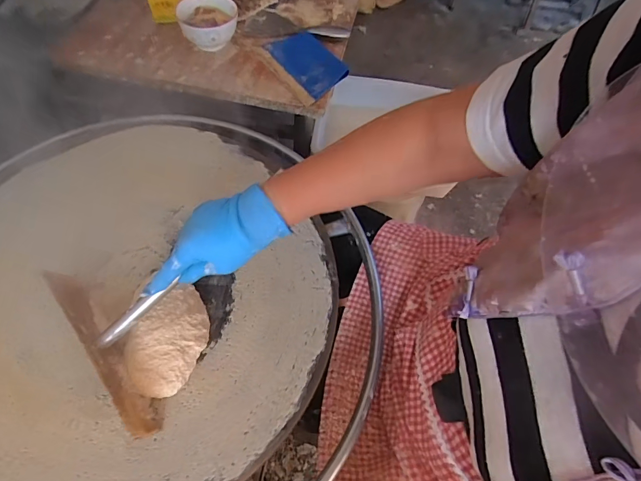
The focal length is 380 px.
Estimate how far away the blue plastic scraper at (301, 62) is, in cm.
76.2
